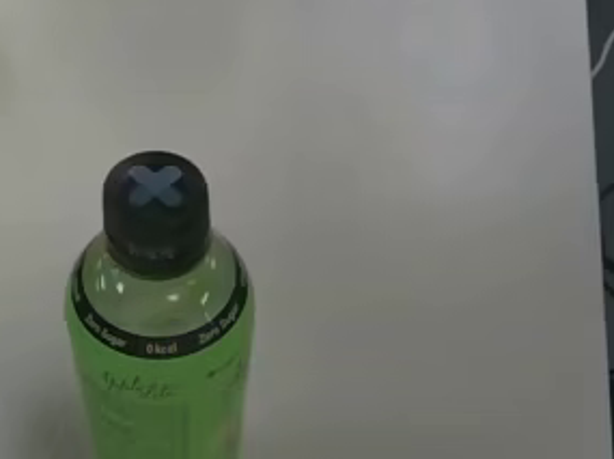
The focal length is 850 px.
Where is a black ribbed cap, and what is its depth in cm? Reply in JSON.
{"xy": [154, 214], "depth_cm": 23.1}
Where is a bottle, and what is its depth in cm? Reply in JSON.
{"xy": [162, 328], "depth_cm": 25.7}
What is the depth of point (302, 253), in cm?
48.5
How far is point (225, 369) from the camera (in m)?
0.278
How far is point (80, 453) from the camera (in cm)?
41.4
